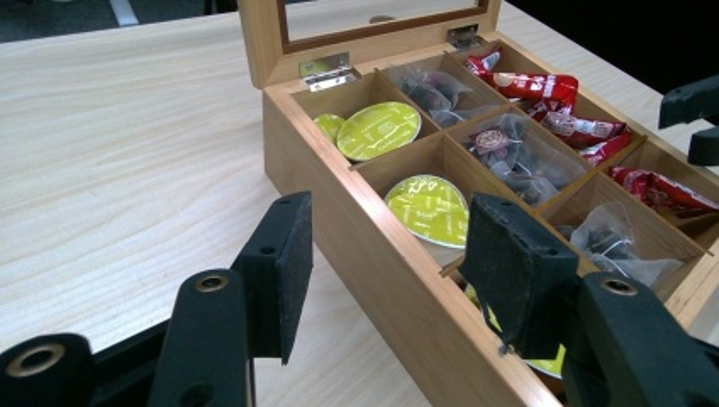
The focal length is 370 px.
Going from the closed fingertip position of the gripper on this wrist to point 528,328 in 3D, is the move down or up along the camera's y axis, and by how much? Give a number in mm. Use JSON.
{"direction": "down", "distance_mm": 19}

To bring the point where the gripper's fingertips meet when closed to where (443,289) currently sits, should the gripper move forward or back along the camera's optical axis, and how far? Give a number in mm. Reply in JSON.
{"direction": "forward", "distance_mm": 41}

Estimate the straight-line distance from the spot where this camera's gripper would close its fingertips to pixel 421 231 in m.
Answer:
0.06

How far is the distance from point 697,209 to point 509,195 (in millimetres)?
138

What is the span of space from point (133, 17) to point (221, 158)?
1.55 m

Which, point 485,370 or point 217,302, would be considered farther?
point 485,370

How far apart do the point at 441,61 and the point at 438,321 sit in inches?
8.17

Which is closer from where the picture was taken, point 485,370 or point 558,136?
point 485,370

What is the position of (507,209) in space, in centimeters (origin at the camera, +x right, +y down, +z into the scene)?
(3.7, 0.1, 9.3)

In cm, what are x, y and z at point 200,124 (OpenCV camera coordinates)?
(-12.8, -6.4, 29.5)

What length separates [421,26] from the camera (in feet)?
0.90

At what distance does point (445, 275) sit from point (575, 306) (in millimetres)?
89

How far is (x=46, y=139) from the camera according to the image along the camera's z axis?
0.26 m

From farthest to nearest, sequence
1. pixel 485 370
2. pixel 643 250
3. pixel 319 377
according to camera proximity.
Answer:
pixel 643 250 → pixel 319 377 → pixel 485 370

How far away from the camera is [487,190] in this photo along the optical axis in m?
0.21

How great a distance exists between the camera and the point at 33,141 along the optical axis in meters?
0.26

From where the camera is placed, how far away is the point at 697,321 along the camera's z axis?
0.846ft

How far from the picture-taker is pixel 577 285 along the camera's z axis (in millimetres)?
73

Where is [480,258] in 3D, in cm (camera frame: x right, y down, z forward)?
(3.2, 1.4, 9.6)

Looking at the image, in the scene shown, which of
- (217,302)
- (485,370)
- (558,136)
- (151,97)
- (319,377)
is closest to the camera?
(217,302)

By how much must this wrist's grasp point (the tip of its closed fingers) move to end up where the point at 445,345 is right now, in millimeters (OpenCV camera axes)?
(28, 54, 47)

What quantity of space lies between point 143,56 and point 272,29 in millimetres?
202

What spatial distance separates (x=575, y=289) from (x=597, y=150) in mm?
218

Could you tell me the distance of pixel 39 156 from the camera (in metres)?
0.25

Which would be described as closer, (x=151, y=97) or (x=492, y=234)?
(x=492, y=234)

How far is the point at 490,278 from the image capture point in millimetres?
91

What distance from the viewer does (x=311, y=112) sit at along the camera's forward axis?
23.9 cm
